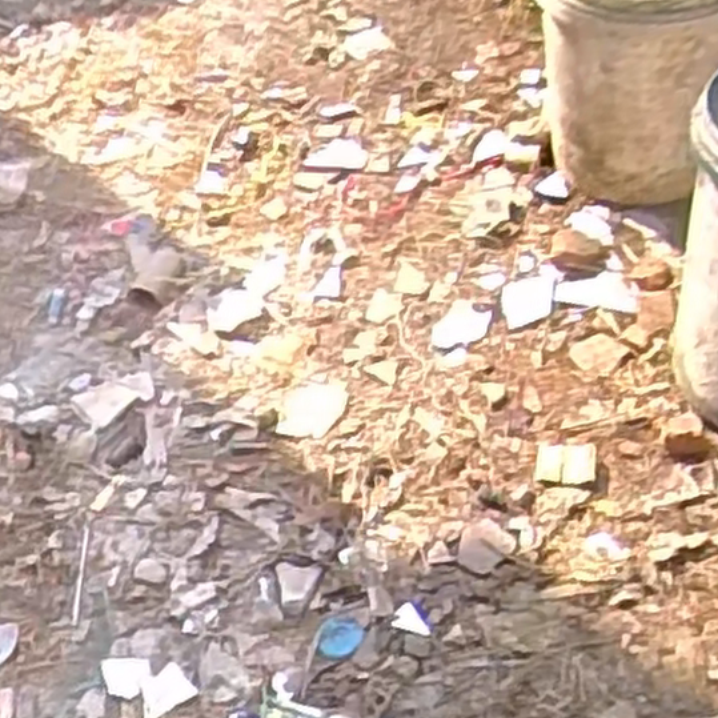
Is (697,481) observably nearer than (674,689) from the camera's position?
No

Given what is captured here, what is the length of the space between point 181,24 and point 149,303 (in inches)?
32.79

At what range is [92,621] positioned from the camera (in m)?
1.184

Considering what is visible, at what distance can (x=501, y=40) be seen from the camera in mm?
1929

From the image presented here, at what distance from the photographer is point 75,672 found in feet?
3.763

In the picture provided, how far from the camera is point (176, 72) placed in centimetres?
198.2

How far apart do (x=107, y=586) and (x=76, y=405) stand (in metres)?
0.293

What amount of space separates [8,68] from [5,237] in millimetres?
564

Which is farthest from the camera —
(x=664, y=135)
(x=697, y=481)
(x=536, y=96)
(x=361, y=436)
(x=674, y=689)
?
(x=536, y=96)

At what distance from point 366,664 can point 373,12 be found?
1.436 metres

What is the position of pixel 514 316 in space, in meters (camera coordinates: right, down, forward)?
(0.223, -0.061, 1.439)

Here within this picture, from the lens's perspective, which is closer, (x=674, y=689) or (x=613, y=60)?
(x=674, y=689)

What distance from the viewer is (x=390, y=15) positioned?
207.6cm

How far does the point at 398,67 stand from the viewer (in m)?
1.919

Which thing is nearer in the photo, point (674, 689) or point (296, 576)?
point (674, 689)

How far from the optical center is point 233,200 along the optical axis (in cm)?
168.8

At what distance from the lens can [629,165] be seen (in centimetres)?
151.5

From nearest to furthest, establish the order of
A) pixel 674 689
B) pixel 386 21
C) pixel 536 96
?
pixel 674 689, pixel 536 96, pixel 386 21

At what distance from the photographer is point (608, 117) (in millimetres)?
1474

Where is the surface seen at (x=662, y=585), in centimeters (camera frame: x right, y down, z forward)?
(33.3, 24.8, 110.3)

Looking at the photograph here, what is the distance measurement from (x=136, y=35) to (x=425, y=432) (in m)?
1.202

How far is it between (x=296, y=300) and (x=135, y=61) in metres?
0.785

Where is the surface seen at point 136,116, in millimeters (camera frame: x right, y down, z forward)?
(-408, -445, 1870)
